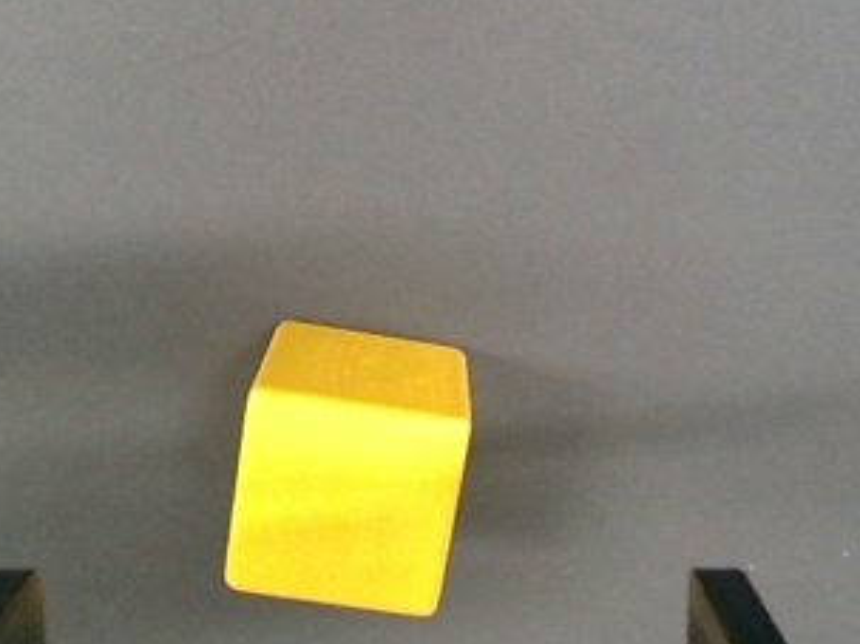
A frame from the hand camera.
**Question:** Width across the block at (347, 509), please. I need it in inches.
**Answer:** Just about 1.9 in.

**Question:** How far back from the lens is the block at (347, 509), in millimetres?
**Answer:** I'd estimate 243 mm.

